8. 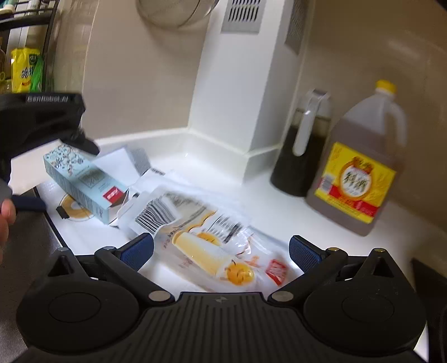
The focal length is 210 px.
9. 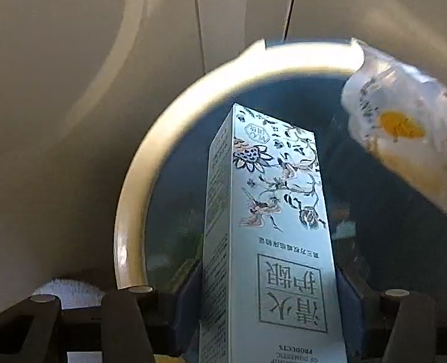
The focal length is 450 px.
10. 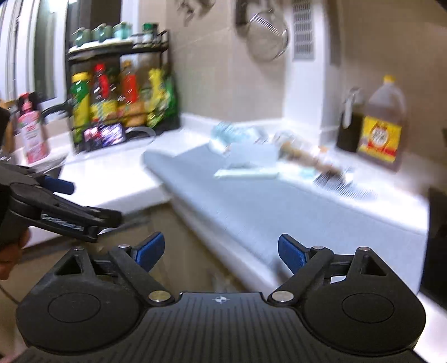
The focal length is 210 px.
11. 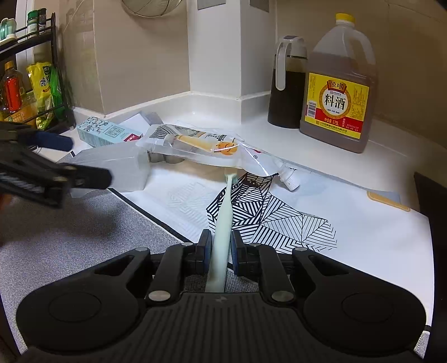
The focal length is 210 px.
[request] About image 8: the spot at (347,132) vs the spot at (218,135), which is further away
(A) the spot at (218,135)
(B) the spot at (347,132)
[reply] (A) the spot at (218,135)
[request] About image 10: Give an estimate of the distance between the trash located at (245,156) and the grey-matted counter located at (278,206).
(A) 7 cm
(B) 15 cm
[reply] (B) 15 cm
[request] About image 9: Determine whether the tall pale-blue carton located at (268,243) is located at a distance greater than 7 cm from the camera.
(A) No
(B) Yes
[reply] (B) Yes
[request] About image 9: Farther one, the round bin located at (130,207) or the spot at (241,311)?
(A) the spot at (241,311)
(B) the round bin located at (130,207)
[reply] (B) the round bin located at (130,207)
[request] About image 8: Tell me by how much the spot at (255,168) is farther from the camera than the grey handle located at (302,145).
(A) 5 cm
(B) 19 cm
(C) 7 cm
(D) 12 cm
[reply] (C) 7 cm
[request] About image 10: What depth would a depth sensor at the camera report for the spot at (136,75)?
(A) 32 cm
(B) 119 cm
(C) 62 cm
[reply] (C) 62 cm
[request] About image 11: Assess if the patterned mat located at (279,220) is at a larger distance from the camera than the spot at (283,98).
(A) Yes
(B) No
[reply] (B) No
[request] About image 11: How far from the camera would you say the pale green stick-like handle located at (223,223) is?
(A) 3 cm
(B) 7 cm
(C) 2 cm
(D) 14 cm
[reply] (D) 14 cm
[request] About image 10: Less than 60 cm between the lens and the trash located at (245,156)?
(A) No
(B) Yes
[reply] (B) Yes
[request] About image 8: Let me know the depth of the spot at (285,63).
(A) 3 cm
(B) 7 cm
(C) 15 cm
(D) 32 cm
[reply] (D) 32 cm
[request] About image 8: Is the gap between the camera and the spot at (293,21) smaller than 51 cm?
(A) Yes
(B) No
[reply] (A) Yes
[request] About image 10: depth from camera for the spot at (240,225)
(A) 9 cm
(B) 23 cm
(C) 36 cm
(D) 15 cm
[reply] (B) 23 cm
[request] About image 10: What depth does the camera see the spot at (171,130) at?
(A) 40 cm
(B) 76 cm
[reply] (B) 76 cm
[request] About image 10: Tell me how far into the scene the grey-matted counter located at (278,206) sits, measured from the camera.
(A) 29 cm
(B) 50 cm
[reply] (A) 29 cm
